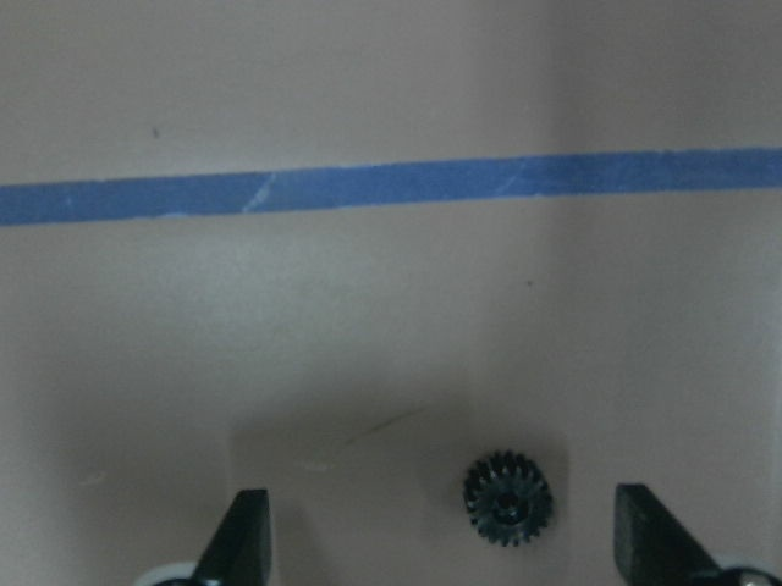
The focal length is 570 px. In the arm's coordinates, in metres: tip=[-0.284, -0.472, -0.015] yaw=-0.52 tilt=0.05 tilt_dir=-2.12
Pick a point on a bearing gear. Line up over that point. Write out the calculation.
Bearing gear: pixel (506, 497)
Going straight down, the gripper lands at: (438, 497)
Offset right in the picture: about 0.017 m
Offset up in the picture: about 0.006 m
Picture right, in the arm's axes = (cos(yaw), sin(yaw)) = (cos(-0.52), sin(-0.52)) = (0.868, -0.497)
Picture up, in the arm's axes = (-sin(yaw), cos(yaw)) = (0.497, 0.868)
Move = offset right * picture right + offset up * picture up = 0.017 * (0.868, -0.497) + 0.006 * (0.497, 0.868) = (0.018, -0.003) m
Goal = tip + move = (-0.284, -0.472) + (0.018, -0.003) = (-0.266, -0.475) m
Length of the move = sqrt(0.018^2 + (-0.003)^2) = 0.018 m
Already lined up (within 0.02 m)? 0.018 < 0.02, so yes
